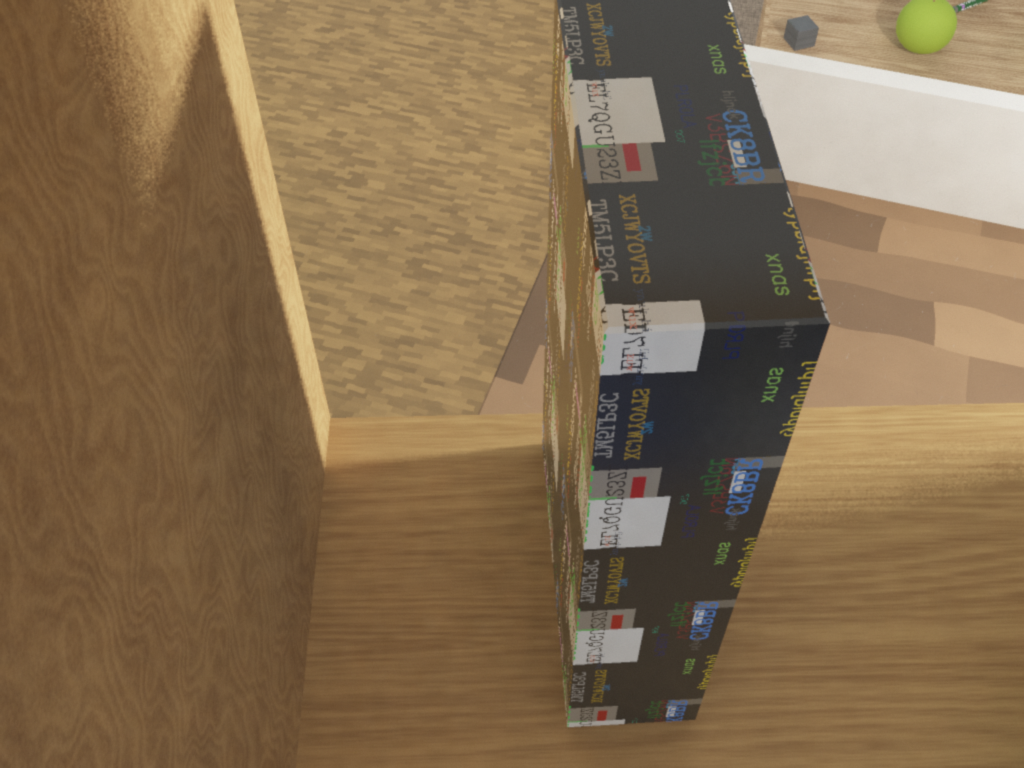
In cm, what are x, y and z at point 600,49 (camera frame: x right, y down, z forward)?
(1.9, -7.0, 23.0)

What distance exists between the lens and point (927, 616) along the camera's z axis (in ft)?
1.134

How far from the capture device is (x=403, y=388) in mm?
1992

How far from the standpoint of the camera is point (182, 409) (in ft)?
0.698

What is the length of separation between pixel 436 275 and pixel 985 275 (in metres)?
1.387

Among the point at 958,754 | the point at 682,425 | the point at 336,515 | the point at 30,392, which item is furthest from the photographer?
the point at 336,515

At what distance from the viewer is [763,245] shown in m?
0.194

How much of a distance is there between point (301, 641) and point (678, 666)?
0.115m

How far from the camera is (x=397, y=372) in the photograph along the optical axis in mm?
2015

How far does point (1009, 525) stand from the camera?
0.366 m

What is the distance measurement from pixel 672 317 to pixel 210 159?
0.113 m

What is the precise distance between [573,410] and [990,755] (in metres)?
0.176

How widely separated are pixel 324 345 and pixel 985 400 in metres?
1.430

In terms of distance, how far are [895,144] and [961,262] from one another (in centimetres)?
11.1

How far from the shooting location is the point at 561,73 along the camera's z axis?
0.239m

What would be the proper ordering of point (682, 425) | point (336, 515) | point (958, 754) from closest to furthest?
point (682, 425) → point (958, 754) → point (336, 515)

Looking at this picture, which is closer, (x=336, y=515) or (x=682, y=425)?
(x=682, y=425)

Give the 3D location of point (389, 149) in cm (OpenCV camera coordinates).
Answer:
(-26.8, -51.4, 239.8)

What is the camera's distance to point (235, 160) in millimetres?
260

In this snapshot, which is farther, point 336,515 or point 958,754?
point 336,515

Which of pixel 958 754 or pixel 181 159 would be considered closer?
pixel 181 159

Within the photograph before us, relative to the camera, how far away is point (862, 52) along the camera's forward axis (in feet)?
4.907

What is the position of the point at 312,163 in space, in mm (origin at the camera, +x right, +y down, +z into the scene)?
(-432, -478, 2371)
